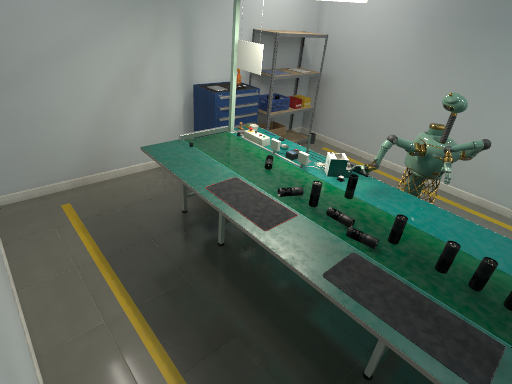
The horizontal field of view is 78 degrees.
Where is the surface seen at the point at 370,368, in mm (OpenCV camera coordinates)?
(655, 1010, 1794)

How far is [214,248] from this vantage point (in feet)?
8.906

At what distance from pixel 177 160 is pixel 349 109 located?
10.588 feet

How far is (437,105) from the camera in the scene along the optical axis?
3.831 metres

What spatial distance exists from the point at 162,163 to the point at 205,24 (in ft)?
6.814

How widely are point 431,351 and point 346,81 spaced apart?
418.2 centimetres

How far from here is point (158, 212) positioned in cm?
310.6

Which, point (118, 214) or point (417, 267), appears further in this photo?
point (118, 214)

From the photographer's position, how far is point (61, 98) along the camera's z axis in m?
2.945

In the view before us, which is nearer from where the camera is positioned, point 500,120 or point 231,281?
point 231,281

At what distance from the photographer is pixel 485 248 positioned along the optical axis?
5.855ft

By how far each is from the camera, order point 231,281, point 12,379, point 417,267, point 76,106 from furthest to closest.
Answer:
point 76,106
point 231,281
point 417,267
point 12,379

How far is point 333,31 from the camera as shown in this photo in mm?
4583

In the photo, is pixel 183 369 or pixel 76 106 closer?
pixel 183 369

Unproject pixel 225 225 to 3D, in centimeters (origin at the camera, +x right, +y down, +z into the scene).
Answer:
(-26.2, 28.8, 269.7)

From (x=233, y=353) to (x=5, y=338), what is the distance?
119.2 cm

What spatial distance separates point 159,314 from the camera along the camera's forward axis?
2.099 metres

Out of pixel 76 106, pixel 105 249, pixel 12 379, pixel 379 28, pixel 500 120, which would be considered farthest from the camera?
pixel 379 28

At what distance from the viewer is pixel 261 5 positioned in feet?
12.955

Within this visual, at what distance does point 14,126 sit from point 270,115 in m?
2.801

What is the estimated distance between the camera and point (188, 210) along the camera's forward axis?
10.431ft

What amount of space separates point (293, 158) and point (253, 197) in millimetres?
726

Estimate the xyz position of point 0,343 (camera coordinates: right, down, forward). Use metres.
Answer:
(-0.791, 0.469, 0.970)
